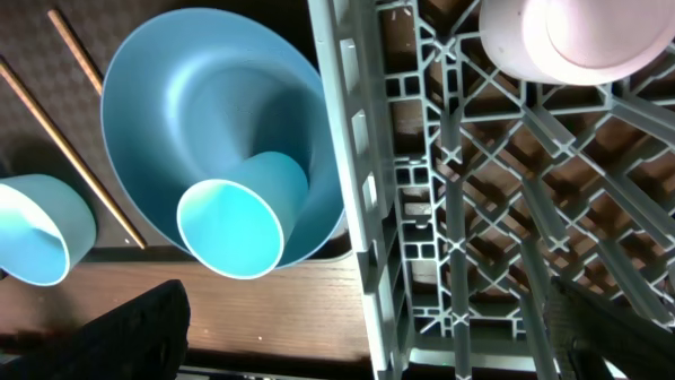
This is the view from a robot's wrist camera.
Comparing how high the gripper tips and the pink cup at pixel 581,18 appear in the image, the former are lower.
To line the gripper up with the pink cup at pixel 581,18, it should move 8 cm to the right and 7 cm up.
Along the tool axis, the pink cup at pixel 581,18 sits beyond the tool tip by 8 cm.
